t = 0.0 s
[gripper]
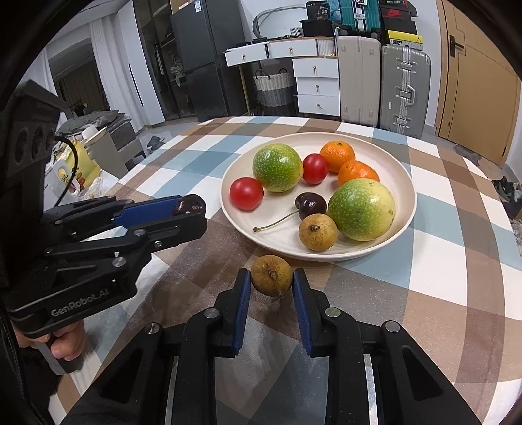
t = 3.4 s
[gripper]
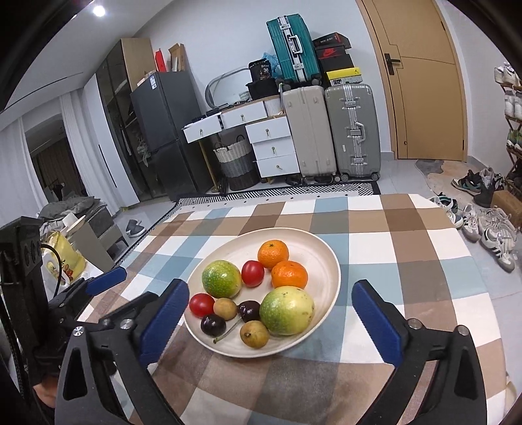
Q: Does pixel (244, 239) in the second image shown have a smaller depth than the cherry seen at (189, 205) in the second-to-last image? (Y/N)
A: N
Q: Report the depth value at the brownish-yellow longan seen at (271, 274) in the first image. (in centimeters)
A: 11.3 centimeters
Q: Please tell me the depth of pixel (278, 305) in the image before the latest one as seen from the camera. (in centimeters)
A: 13.3 centimeters
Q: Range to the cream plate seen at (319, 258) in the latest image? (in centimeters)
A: 24.9 centimeters
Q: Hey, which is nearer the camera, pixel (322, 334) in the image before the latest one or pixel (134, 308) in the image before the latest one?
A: Pixel (322, 334) in the image before the latest one
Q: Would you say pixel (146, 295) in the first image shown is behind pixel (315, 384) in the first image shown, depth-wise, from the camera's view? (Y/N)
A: Y
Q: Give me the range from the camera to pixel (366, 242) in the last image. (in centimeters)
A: 26.3 centimeters
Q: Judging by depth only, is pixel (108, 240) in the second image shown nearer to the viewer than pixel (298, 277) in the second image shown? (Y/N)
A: N
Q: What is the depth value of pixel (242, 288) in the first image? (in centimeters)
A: 10.0 centimeters
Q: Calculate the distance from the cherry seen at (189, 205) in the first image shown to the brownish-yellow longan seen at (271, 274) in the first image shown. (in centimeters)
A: 7.7 centimeters
